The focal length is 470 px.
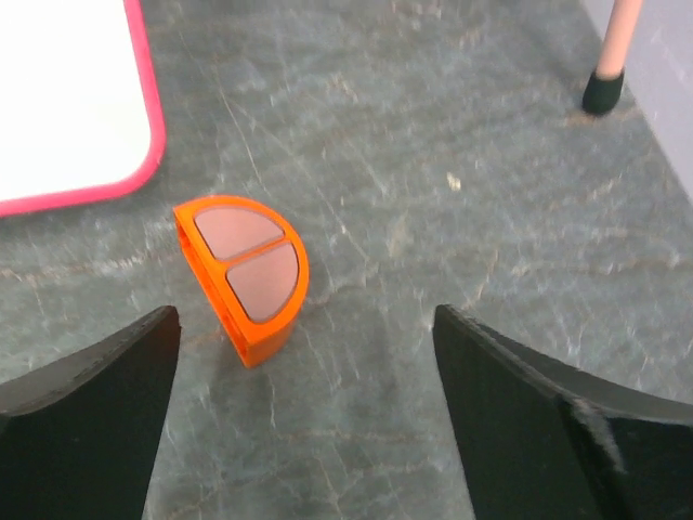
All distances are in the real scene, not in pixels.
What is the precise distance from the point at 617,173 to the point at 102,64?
0.279 m

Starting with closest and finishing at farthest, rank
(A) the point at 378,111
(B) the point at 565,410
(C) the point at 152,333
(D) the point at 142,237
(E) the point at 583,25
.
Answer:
(B) the point at 565,410, (C) the point at 152,333, (D) the point at 142,237, (A) the point at 378,111, (E) the point at 583,25

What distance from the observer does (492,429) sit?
0.106m

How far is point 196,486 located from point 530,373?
5.00 inches

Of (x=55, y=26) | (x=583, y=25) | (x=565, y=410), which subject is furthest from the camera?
(x=583, y=25)

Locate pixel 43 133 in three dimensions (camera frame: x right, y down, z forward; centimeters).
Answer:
(-11.2, -4.7, 16.4)

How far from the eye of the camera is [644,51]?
344 mm

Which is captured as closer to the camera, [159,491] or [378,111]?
[159,491]

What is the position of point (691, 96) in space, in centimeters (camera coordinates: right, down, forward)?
(21.9, -10.4, 31.4)

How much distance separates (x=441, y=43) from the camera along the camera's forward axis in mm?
312

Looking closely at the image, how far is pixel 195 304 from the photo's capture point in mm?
194

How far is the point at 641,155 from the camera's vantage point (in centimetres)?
30.0

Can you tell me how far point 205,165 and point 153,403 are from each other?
13.8cm

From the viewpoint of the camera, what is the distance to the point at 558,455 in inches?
3.10

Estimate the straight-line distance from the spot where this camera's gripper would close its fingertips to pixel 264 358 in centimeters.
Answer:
4.6

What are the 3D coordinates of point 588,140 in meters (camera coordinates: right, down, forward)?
(0.147, -0.073, 0.296)

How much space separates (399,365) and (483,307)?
53mm

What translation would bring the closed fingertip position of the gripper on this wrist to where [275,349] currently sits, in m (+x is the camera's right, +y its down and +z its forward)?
(-0.016, 0.018, 0.037)

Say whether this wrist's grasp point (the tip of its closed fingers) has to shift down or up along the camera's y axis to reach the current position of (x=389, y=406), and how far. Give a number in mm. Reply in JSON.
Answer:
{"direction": "down", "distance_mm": 42}

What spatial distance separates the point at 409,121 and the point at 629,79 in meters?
0.180

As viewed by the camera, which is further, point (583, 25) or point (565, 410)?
point (583, 25)

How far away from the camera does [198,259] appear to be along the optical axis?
176mm

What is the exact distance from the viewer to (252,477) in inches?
6.61

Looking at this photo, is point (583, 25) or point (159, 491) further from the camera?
point (583, 25)

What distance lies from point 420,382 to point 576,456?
0.419 feet

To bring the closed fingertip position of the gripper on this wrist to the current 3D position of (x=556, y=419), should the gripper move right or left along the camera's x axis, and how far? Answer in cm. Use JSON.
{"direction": "right", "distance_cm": 4.7}

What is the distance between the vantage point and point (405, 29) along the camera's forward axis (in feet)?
1.021
